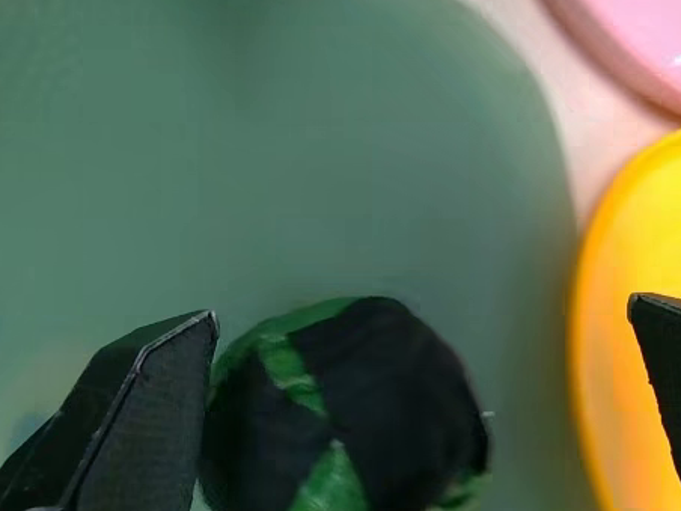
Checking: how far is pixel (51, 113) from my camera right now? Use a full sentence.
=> Judging by eye, pixel (51, 113) is 15.1 cm from the camera.
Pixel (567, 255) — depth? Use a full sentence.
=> Relative to the camera, pixel (567, 255) sits at a depth of 19.3 cm.
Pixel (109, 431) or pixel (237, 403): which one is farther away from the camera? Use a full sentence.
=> Of pixel (109, 431) and pixel (237, 403), the more remote from the camera is pixel (237, 403).
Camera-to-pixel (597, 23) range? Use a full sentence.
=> The camera is separated from pixel (597, 23) by 21.9 cm.
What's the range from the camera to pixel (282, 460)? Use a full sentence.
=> Pixel (282, 460) appears at a camera distance of 9.7 cm.
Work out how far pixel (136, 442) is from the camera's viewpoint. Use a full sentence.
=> In this image, the depth of pixel (136, 442) is roughly 6.8 cm.
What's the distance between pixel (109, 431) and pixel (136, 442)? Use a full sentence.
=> A string stretched from pixel (109, 431) to pixel (136, 442) would measure 0.6 cm.
